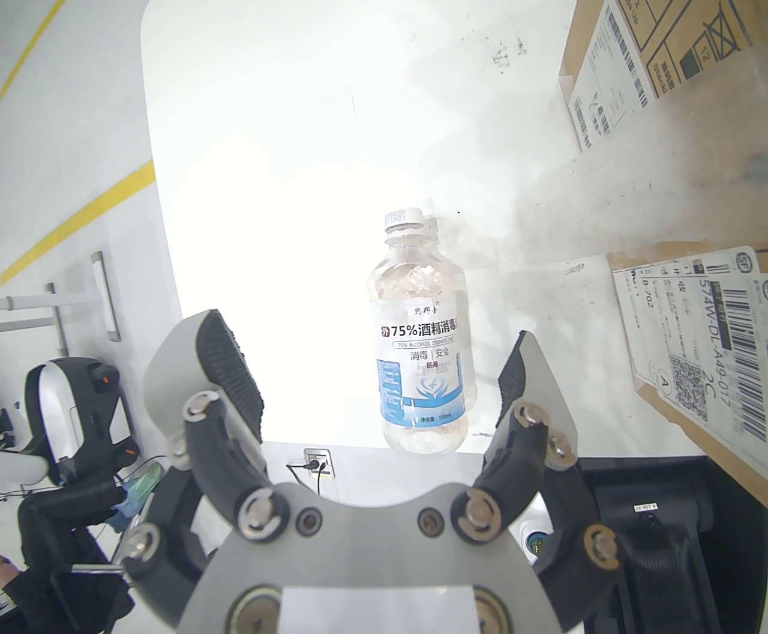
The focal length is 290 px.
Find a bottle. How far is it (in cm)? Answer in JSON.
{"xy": [420, 326], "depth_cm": 19.1}
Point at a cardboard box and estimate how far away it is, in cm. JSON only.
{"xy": [627, 51], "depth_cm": 11.1}
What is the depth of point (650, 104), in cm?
11.4
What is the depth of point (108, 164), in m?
1.272
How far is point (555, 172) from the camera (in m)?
0.199
